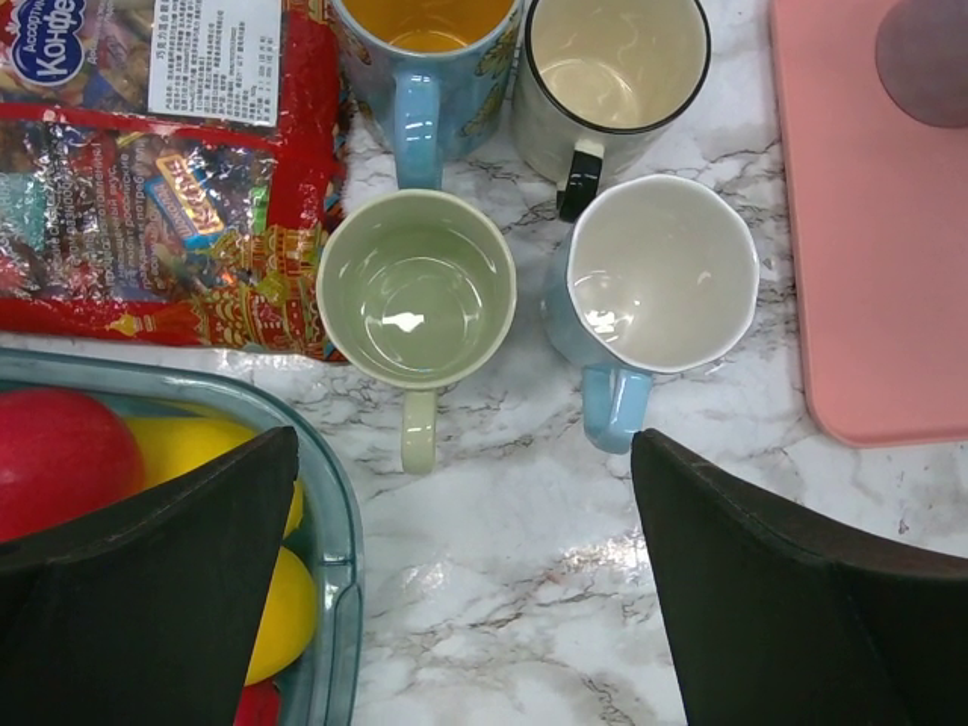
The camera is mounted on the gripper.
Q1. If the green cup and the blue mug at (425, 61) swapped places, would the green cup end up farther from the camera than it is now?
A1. no

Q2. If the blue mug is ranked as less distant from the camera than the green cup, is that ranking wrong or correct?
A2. correct

